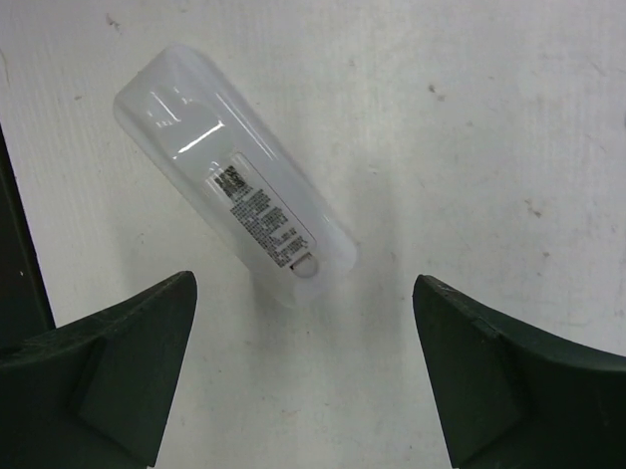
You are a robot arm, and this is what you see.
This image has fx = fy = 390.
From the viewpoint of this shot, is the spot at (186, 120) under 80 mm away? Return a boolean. false
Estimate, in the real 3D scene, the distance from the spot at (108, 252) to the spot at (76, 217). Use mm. 24
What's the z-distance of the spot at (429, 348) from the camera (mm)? 129
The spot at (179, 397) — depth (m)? 0.228
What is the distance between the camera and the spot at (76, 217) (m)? 0.203
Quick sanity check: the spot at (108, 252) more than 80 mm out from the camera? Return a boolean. true
